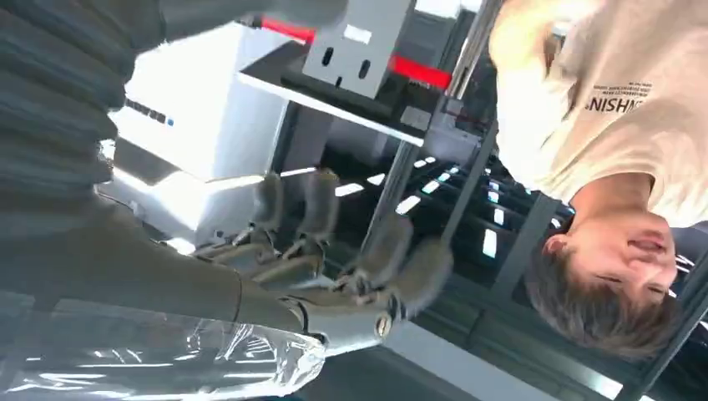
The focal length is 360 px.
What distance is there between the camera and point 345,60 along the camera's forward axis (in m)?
0.865

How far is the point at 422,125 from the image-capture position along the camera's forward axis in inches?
33.79

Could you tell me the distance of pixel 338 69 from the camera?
867mm

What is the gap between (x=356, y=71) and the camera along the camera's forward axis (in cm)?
86.3

